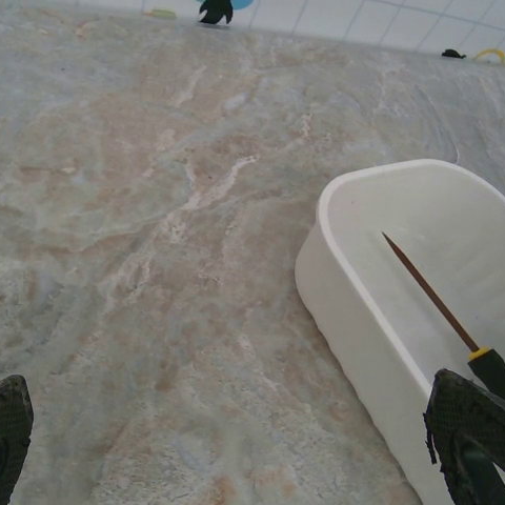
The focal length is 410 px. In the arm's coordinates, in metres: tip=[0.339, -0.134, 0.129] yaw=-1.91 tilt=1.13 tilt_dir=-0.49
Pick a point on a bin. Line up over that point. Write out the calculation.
Bin: pixel (351, 305)
Spot straight below the gripper: (153, 476)
Error right in the image ≈ 0.087 m
Error up in the image ≈ 0.073 m
Image right, in the arm's axes = (cos(yaw), sin(yaw)) = (cos(-1.91), sin(-1.91)) = (-0.333, -0.943)
Image up, in the arm's axes = (-sin(yaw), cos(yaw)) = (0.943, -0.333)
Move = error right · image right + error up · image up = 0.087 · (-0.333, -0.943) + 0.073 · (0.943, -0.333) = (0.040, -0.106) m
Goal = tip + move = (0.339, -0.134) + (0.040, -0.106) = (0.379, -0.240) m
Length of the move = √(0.040² + (-0.106)²) = 0.113 m
Already lined up (within 0.02 m)? 0.113 ≥ 0.02, so no
